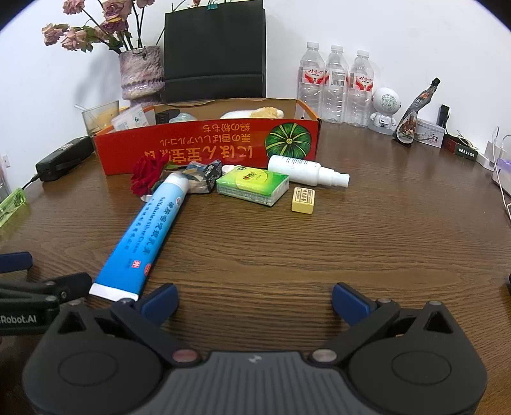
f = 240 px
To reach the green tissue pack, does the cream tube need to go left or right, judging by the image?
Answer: right
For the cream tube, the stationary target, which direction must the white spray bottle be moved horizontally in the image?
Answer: left
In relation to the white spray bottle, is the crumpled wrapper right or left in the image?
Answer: left
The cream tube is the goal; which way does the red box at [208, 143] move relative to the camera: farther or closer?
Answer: closer
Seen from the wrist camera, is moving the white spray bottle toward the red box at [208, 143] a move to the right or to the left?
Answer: left
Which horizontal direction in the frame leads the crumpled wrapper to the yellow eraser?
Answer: right
